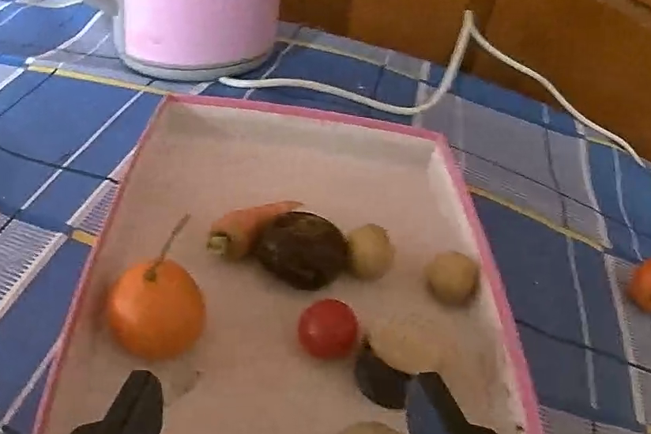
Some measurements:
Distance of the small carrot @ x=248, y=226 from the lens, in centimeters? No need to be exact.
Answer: 23 cm
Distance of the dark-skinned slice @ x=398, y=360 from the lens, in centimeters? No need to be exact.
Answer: 18 cm
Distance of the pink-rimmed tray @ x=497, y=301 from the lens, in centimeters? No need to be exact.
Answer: 21 cm
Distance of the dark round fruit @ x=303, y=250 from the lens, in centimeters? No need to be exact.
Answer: 22 cm
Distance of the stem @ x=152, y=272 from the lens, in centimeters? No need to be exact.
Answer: 18 cm
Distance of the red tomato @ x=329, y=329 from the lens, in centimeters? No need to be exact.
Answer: 19 cm
